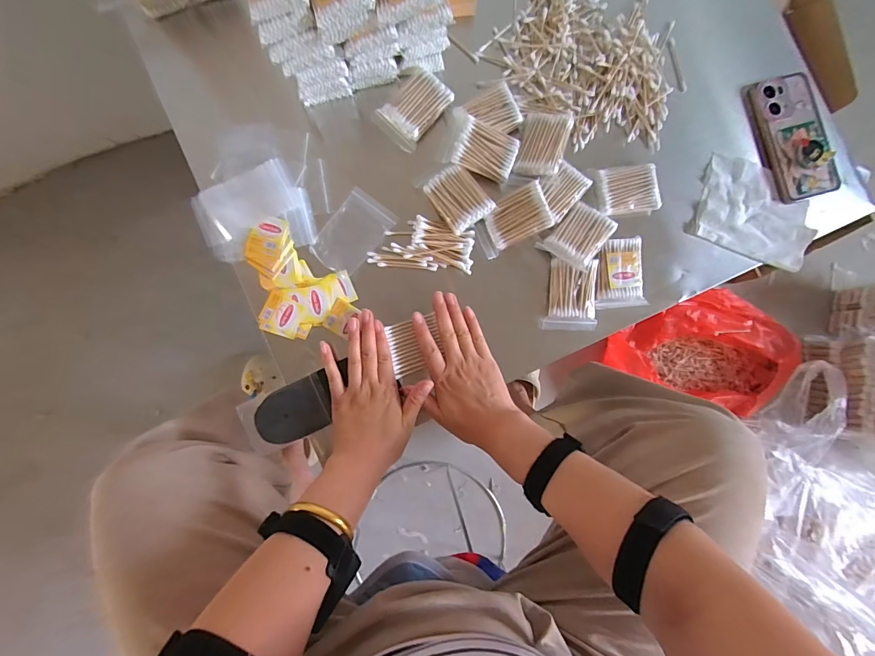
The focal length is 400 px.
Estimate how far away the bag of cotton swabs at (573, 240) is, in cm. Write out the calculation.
Edges: (598, 210), (560, 259)
Actual size ≈ 7.3 cm
Apparent size = √((598 − 560)² + (259 − 210)²) = 62 px
Distance from the camera = focal length × actual size ÷ apparent size = 400 × 7.3 ÷ 62 = 47.1 cm
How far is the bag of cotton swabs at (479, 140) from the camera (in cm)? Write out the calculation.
Edges: (444, 132), (515, 159)
Actual size ≈ 9.2 cm
Apparent size = √((515 − 444)² + (159 − 132)²) = 76 px
Distance from the camera = focal length × actual size ÷ apparent size = 400 × 9.2 ÷ 76 = 48.4 cm
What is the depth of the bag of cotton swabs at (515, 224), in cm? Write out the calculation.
Edges: (477, 238), (546, 201)
Actual size ≈ 9.4 cm
Apparent size = √((546 − 477)² + (238 − 201)²) = 78 px
Distance from the camera = focal length × actual size ÷ apparent size = 400 × 9.4 ÷ 78 = 48.2 cm
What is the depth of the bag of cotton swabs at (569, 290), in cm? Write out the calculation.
Edges: (555, 257), (555, 330)
Actual size ≈ 8.8 cm
Apparent size = 330 − 257 = 73 px
Distance from the camera = focal length × actual size ÷ apparent size = 400 × 8.8 ÷ 73 = 48.2 cm
